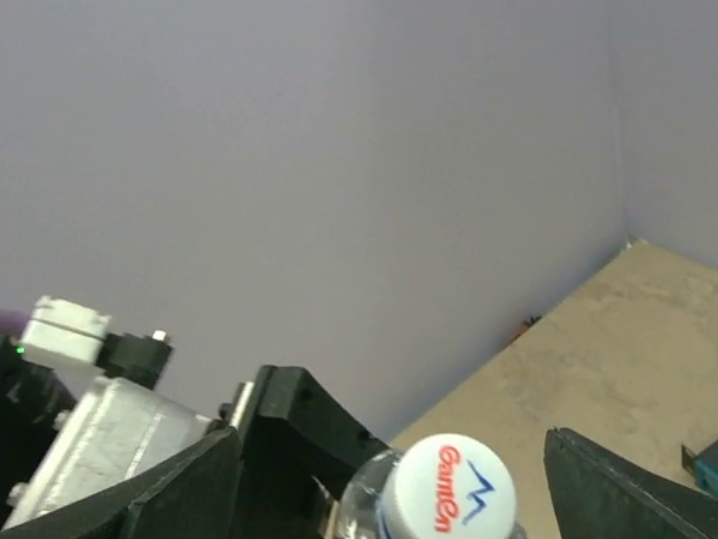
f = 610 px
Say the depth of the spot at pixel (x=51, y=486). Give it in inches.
5.5

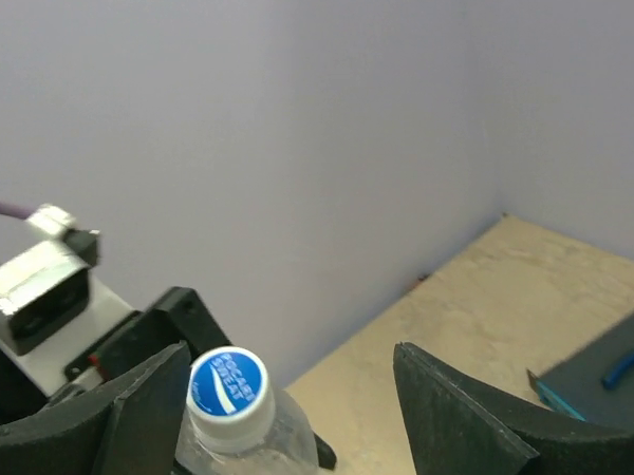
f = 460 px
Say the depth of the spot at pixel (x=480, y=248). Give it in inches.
34.3

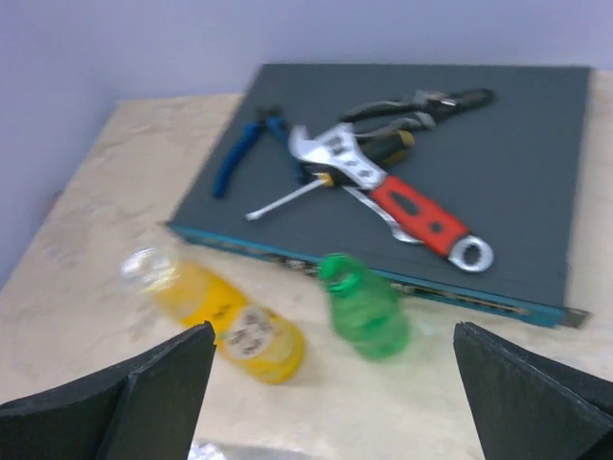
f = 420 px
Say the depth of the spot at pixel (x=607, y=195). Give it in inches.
15.5

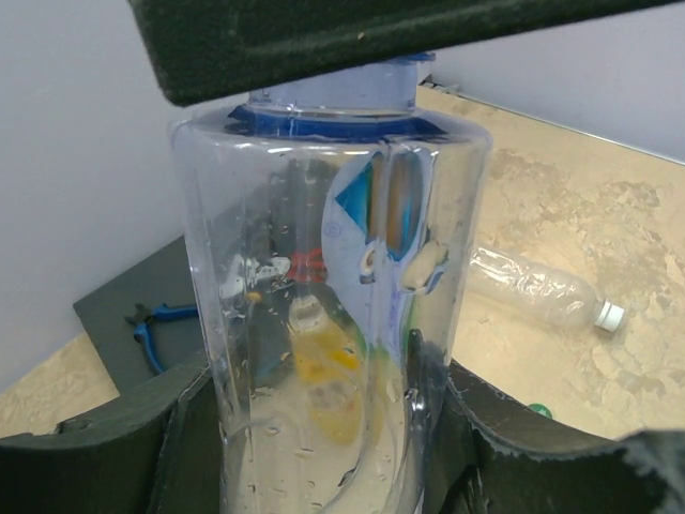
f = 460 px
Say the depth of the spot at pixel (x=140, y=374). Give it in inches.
22.1

